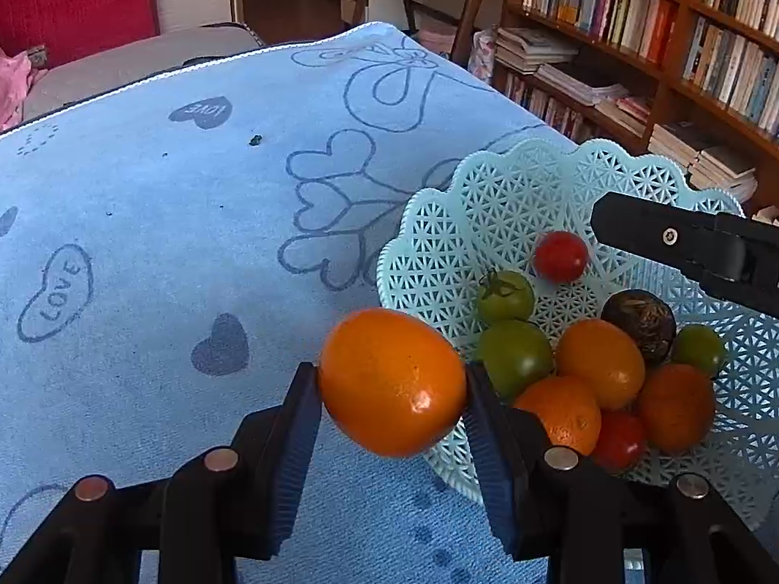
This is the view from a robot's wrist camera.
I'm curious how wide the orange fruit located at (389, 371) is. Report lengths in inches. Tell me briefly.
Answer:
The orange fruit located at (389, 371) measures 1.6 in across.
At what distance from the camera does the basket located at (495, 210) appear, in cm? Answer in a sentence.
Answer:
The distance from the camera to the basket located at (495, 210) is 23.6 cm.
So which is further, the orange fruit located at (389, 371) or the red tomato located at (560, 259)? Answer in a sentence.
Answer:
Of the orange fruit located at (389, 371) and the red tomato located at (560, 259), the more distant from the viewpoint is the red tomato.
